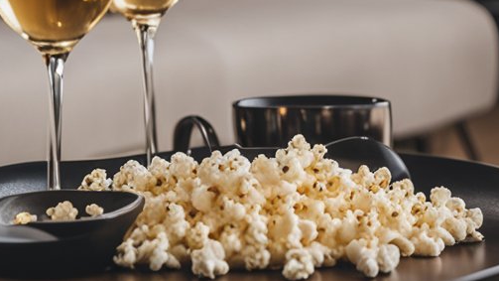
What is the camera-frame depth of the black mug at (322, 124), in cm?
90.4
